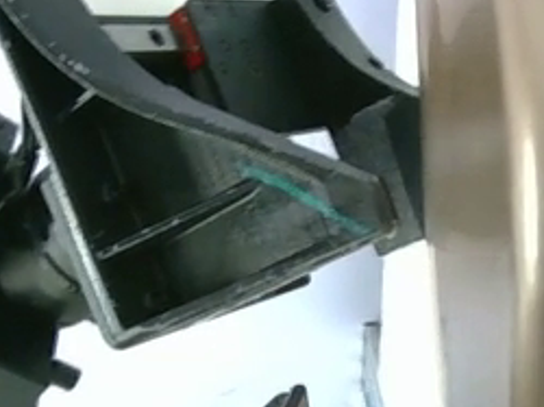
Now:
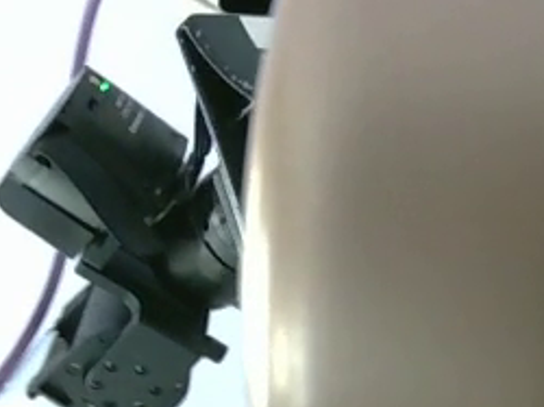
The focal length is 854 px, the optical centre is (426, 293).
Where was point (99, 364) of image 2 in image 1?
out of view
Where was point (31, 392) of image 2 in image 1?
out of view
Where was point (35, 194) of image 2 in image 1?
out of view
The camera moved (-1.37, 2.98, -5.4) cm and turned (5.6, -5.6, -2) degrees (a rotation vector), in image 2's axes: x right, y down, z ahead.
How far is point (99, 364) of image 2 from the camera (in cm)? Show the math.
In image 1: out of view, so can't triangulate
Estimated depth ≈ 38.7 cm
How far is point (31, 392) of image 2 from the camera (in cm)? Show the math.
In image 1: out of view, so can't triangulate
Estimated depth ≈ 40.3 cm
